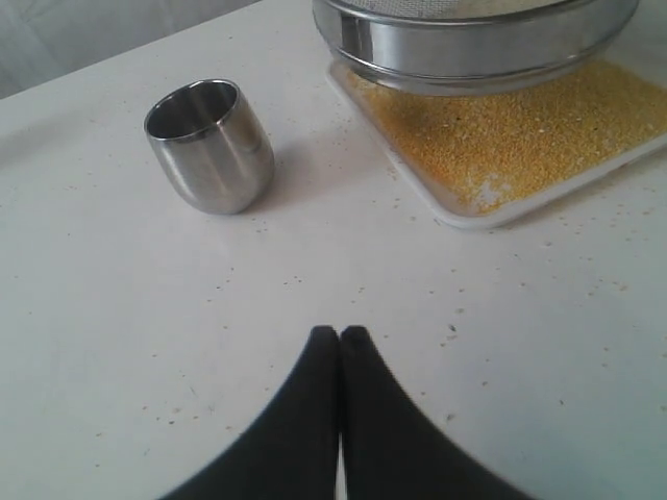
Can I get the width of the cup? Report lengths in centimeters. Number only.
Answer:
7.0
Estimate the camera's range to the cup. Report lengths in centimeters. Number only.
Answer:
32.0
